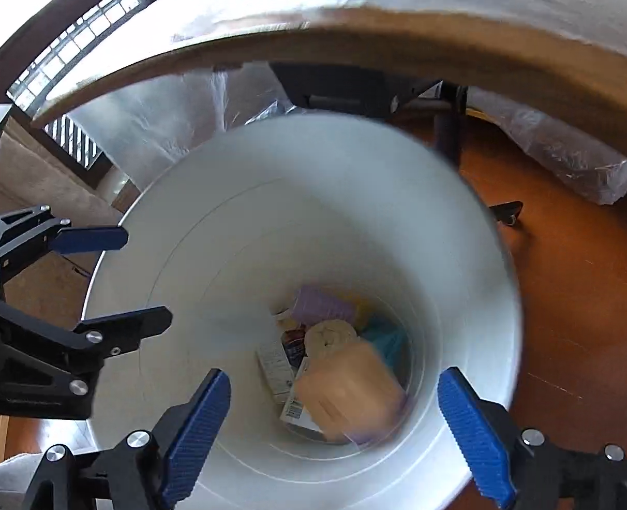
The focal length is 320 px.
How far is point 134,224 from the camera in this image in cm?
22.8

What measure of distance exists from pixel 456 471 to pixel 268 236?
0.826 ft

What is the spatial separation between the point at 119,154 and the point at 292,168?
0.44m

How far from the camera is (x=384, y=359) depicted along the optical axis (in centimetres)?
31.2

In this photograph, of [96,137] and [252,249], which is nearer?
[252,249]

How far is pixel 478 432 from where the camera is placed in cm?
6.9

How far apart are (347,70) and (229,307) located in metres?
0.26

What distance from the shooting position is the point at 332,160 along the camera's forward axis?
22.2 cm

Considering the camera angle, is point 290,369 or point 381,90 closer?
point 381,90

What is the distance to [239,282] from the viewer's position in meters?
0.33

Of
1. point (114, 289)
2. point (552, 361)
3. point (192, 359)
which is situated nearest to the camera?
point (114, 289)

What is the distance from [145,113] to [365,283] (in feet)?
1.57

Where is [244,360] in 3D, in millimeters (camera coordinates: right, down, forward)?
(-79, 116, 339)

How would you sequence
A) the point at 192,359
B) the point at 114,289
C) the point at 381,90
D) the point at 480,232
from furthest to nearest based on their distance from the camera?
the point at 192,359, the point at 114,289, the point at 381,90, the point at 480,232

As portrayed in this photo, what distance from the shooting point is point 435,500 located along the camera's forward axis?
3.59 inches

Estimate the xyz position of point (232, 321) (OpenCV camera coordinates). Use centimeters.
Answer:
(-8.9, 7.1, 33.6)

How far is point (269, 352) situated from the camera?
0.35 metres

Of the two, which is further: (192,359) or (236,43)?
(192,359)

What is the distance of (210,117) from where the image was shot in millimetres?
558

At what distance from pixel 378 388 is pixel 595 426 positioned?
2.424ft

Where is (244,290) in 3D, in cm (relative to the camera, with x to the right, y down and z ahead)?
(-7.4, 3.7, 33.5)

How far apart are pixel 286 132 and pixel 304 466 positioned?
0.28 m

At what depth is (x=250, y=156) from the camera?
0.24m
